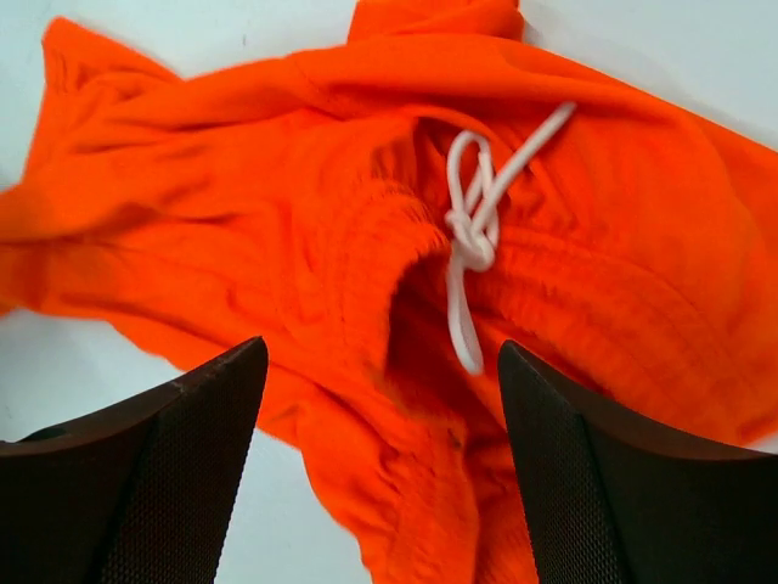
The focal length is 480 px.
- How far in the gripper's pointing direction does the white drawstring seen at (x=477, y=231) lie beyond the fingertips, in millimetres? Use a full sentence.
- Ignoring sideways offset, the white drawstring seen at (x=477, y=231) is ahead of the fingertips along the tool axis by 89 mm.
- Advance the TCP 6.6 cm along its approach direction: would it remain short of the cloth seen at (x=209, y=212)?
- Yes.
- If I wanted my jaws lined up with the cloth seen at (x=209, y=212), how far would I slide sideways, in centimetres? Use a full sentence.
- Taken left-right from the claw, the cloth seen at (x=209, y=212) is located 10.9 cm left.
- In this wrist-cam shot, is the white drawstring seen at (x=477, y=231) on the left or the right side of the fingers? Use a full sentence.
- To line up with the white drawstring seen at (x=477, y=231), the gripper must shift right.
